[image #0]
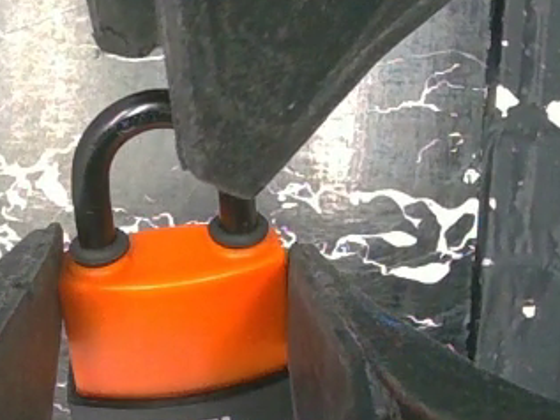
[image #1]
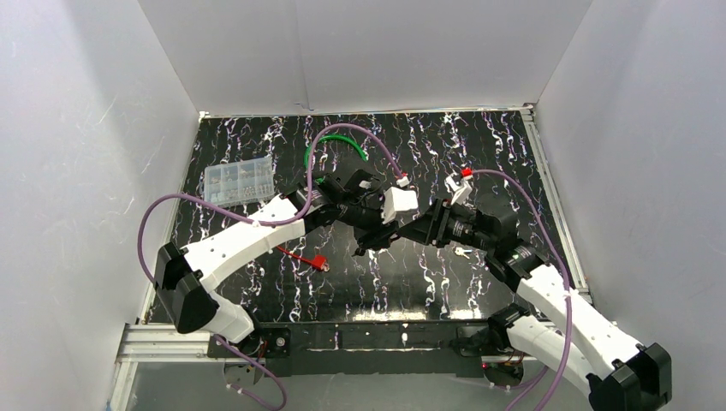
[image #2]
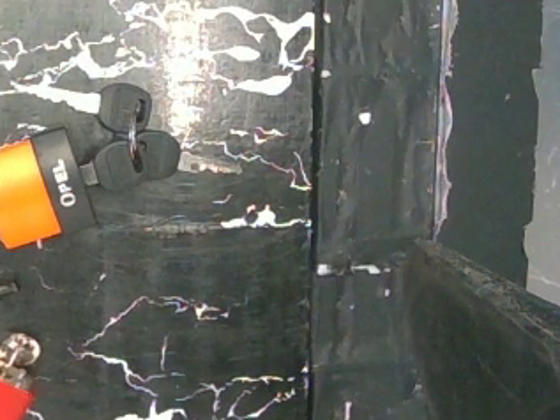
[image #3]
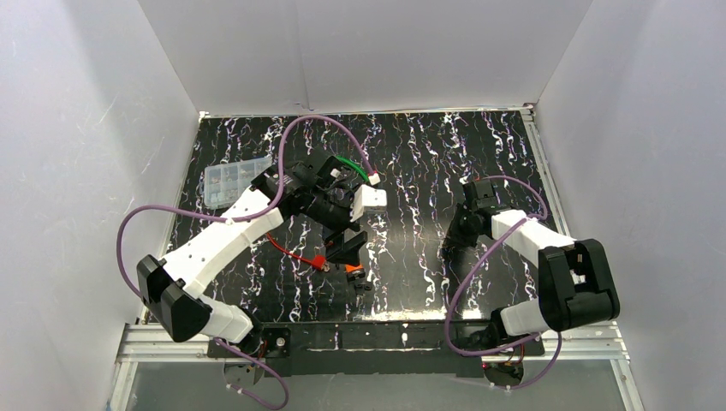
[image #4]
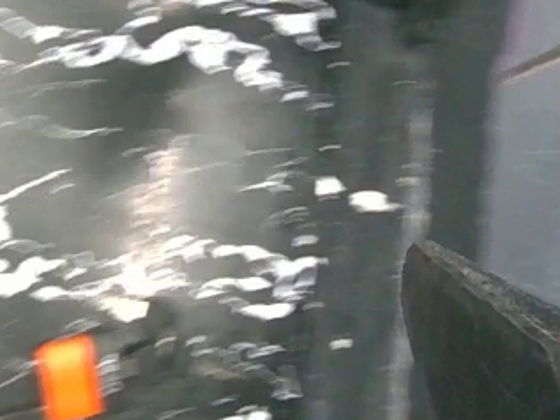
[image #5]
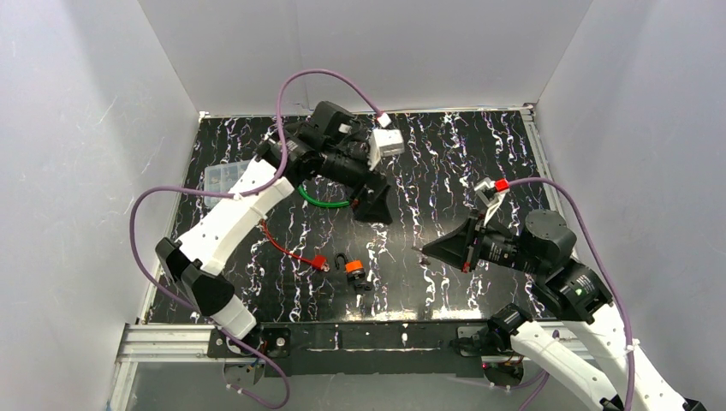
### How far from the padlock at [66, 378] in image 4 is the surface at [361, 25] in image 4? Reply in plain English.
284 mm or so.

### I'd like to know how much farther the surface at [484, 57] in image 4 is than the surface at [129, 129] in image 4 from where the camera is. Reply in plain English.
98 mm more distance.

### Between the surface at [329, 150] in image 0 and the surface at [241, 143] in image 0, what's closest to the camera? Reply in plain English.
The surface at [241, 143] in image 0 is in front.

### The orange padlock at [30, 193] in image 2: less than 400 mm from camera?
Yes.

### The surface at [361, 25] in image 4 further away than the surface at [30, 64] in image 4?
Yes.

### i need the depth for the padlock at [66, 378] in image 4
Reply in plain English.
398 mm or so.

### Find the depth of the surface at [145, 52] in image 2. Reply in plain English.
Depth: 341 mm.

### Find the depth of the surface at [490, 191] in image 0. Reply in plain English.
The camera is 359 mm from the surface at [490, 191] in image 0.

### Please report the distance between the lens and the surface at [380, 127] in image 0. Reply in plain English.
The camera is 345 mm from the surface at [380, 127] in image 0.

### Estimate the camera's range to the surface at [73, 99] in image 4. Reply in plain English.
About 423 mm.

